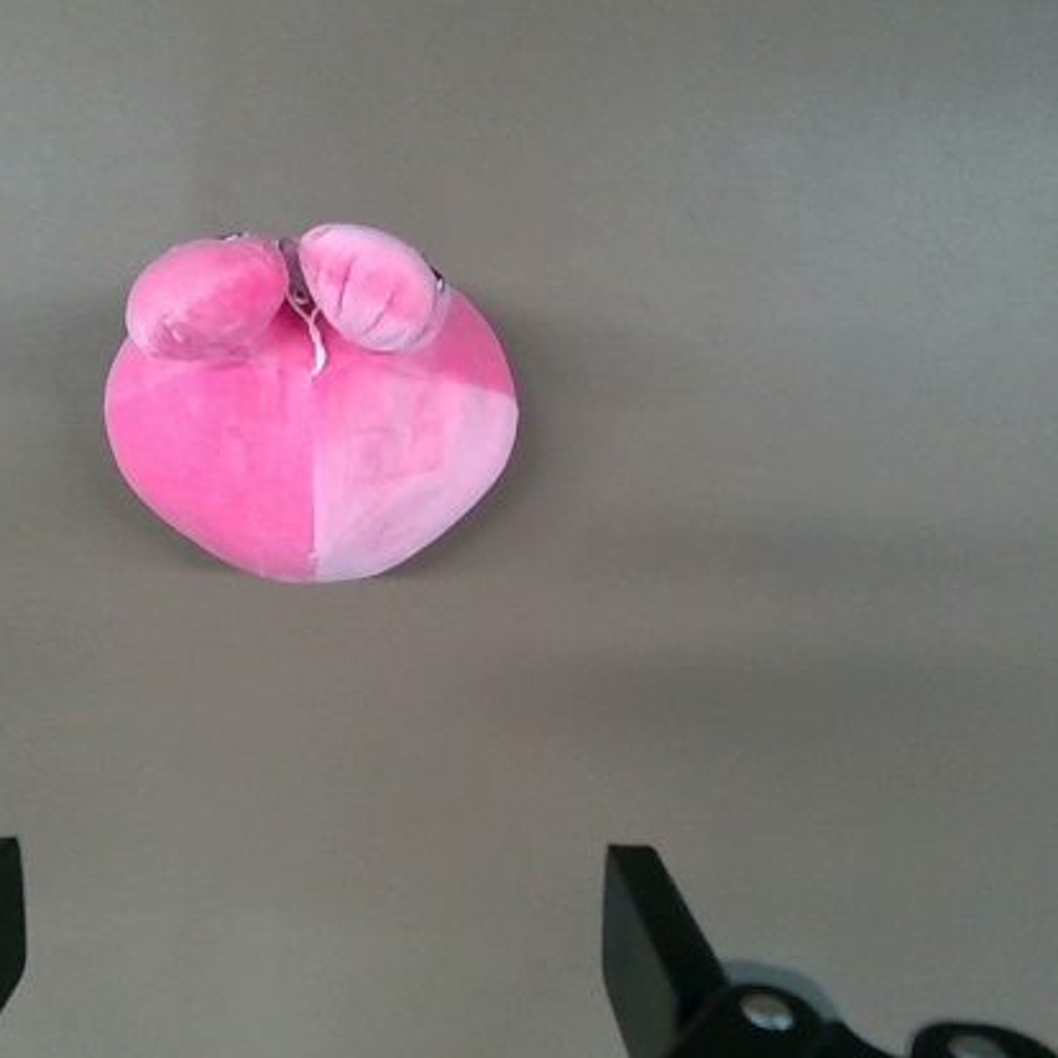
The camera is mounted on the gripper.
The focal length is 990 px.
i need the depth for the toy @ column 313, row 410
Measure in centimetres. 37.5 centimetres.
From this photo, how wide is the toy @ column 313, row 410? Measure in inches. 7.0 inches.
